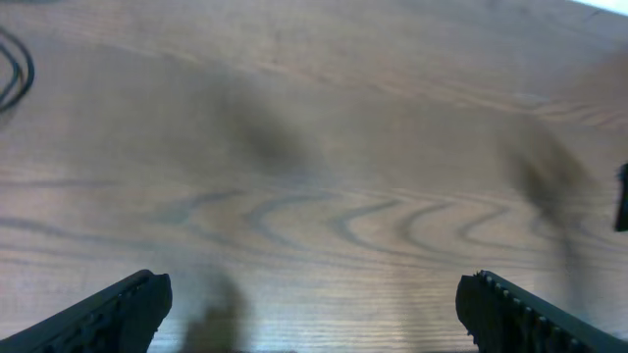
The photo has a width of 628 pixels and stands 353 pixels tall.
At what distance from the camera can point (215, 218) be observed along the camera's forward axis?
385 mm

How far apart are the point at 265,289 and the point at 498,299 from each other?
0.33m

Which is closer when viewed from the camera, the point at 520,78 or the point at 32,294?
the point at 32,294

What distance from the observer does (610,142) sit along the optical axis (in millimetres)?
622

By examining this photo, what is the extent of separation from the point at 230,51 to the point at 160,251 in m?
0.29

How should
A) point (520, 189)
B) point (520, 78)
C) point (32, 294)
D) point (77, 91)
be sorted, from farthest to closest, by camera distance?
point (520, 78)
point (520, 189)
point (77, 91)
point (32, 294)

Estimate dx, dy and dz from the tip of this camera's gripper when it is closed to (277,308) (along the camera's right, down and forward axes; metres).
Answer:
(-0.045, 0.120, 0.277)

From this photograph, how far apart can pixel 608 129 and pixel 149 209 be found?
834 mm

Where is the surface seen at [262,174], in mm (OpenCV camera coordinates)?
(-71, -4, 418)

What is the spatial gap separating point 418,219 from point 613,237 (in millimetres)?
380

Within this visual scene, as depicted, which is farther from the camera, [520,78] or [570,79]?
[570,79]

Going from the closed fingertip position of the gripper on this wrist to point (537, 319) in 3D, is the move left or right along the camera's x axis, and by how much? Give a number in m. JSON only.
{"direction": "right", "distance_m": 0.048}

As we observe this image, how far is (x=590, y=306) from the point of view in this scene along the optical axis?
48.8cm

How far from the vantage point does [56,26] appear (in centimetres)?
40.8

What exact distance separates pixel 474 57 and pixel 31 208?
0.70m

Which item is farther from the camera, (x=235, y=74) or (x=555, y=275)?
(x=555, y=275)

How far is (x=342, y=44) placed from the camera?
522 millimetres

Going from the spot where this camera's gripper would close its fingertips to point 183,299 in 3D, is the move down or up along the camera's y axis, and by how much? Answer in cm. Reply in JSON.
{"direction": "down", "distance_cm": 10.2}

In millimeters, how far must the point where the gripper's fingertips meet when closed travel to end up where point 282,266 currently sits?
305

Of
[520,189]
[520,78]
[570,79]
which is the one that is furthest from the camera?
[570,79]

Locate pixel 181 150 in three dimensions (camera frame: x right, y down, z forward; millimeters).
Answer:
(-170, -33, 400)

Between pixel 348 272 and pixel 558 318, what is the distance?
0.35 meters

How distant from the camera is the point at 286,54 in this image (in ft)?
1.60

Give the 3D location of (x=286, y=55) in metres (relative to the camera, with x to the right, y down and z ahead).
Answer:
(-0.047, -0.186, 0.486)

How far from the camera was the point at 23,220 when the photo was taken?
1.096 feet

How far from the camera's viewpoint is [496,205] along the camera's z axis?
1.645ft

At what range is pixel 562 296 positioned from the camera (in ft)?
1.58
